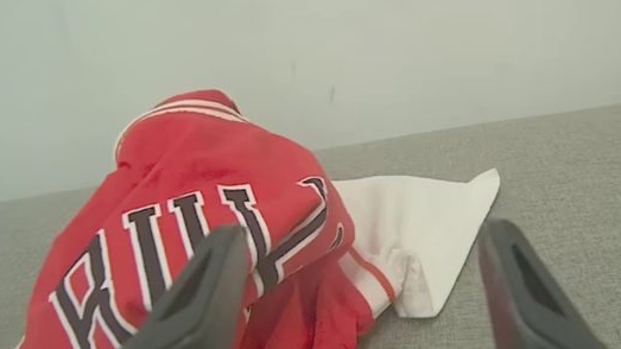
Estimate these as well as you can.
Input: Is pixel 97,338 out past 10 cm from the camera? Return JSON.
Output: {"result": true}
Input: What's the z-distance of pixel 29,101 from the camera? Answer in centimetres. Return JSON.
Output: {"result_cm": 72.6}
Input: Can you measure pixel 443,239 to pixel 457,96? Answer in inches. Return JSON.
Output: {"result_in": 13.9}
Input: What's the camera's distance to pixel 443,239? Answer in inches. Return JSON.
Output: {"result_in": 12.1}
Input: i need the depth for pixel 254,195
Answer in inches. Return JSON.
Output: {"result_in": 9.1}
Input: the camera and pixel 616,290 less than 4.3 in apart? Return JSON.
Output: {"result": false}
